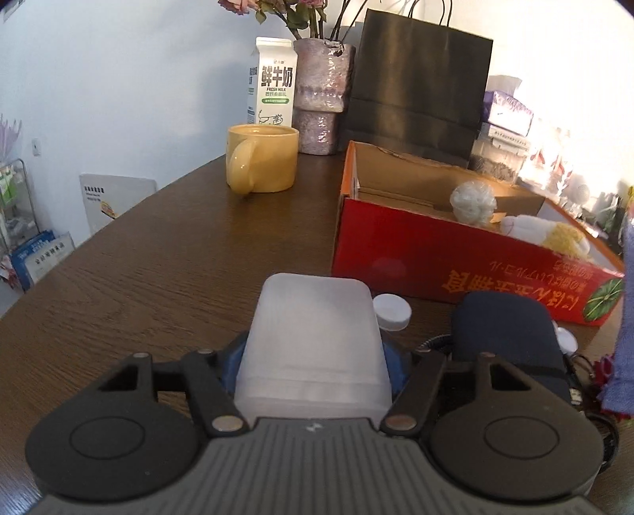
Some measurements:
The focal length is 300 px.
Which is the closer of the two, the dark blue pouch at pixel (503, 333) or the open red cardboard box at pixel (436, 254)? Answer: The dark blue pouch.
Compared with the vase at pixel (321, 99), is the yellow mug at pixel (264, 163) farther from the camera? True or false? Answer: False.
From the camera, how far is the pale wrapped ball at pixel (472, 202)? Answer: ~33.4 cm.
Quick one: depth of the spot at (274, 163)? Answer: ~34.9 cm.
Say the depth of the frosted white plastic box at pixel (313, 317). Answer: ~13.5 cm.
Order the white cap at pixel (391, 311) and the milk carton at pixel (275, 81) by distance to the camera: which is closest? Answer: The white cap.
